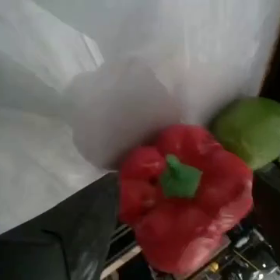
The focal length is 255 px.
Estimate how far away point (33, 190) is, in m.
0.127
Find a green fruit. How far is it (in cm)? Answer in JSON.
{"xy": [252, 130], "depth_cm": 16.1}
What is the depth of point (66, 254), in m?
0.061
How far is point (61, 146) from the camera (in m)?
0.117
